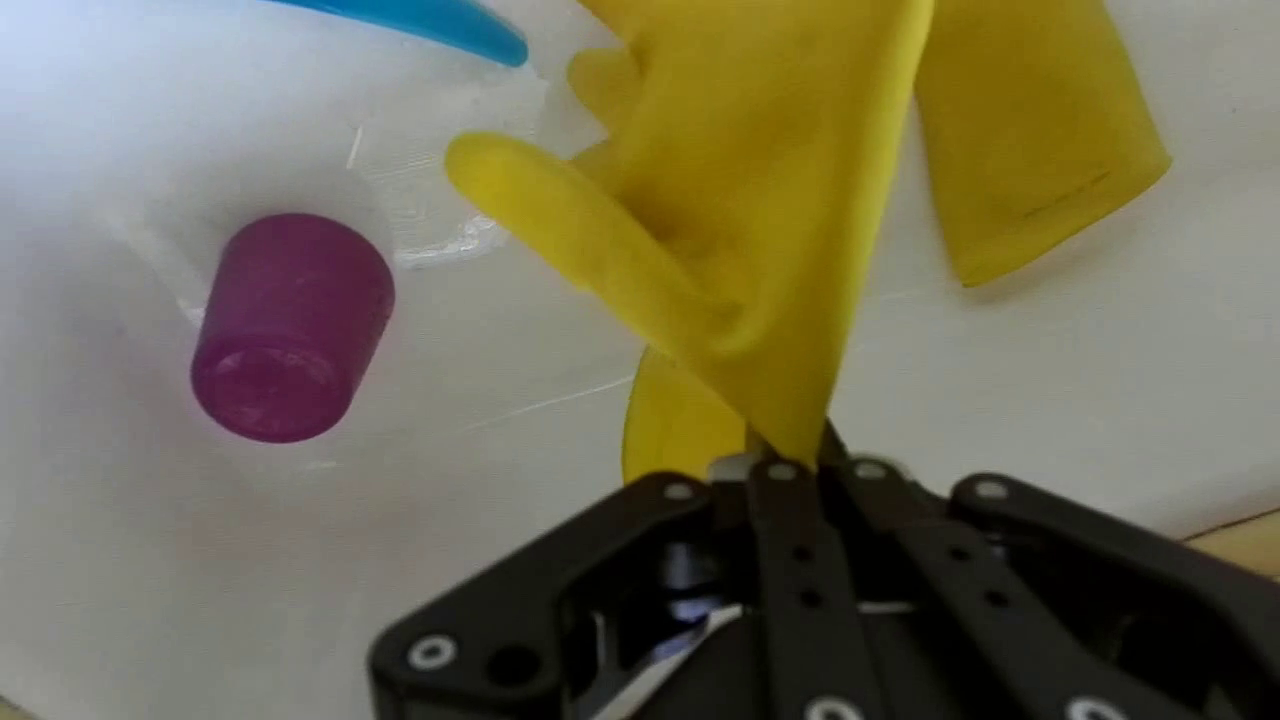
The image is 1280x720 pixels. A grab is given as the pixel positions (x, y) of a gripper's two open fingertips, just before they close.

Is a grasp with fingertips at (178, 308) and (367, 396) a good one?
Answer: Yes

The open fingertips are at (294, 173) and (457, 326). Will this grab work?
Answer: No

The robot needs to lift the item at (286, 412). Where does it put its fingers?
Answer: [[179, 298], [393, 368]]

